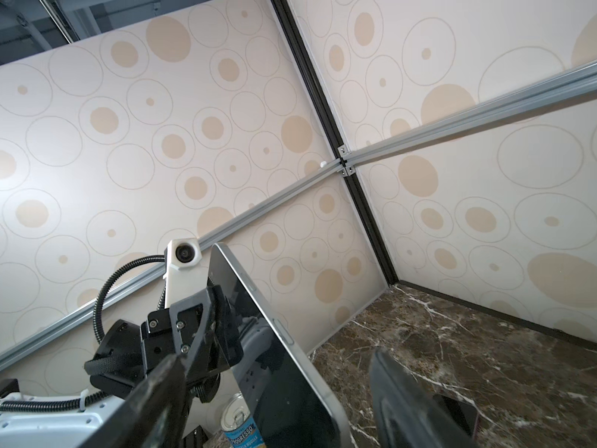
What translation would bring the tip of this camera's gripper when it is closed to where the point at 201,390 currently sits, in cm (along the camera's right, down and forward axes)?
(-8.5, 10.0, 14.0)

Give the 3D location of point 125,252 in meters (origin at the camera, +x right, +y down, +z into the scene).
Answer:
(-0.430, 0.065, 0.585)

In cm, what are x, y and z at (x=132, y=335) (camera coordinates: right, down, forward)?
(-19.6, 12.3, 28.0)

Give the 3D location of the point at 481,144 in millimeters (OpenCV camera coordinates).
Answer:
(337, -138, 494)

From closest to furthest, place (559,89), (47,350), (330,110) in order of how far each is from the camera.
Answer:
(559,89) < (47,350) < (330,110)

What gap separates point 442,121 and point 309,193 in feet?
1.269

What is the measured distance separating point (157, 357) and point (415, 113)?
61.4 cm

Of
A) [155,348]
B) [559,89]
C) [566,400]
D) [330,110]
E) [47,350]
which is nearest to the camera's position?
[155,348]

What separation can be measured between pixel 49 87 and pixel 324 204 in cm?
74.3

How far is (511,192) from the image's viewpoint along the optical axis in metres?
0.494

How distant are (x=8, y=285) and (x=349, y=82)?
3.020 feet

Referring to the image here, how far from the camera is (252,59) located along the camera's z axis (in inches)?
27.70

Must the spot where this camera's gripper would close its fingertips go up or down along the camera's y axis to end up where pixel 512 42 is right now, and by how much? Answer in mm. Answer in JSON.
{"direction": "up", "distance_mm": 298}

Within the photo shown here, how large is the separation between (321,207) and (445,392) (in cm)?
50.7

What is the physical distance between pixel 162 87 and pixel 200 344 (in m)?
0.642

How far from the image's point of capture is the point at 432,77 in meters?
0.501

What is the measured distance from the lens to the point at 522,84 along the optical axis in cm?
40.4

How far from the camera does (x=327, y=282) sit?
2.714 ft

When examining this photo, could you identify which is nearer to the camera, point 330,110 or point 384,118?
point 384,118

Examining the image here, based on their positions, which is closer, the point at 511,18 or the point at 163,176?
the point at 511,18

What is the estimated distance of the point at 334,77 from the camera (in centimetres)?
70.5

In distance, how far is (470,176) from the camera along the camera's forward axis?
538 mm

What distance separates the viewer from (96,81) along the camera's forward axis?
548 millimetres

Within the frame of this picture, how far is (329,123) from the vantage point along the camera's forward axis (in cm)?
78.2

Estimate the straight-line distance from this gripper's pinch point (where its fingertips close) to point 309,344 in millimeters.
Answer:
778

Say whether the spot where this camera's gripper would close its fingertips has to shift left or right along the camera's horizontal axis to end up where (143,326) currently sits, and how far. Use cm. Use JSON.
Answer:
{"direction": "left", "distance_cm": 14.3}

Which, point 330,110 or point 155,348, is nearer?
point 155,348
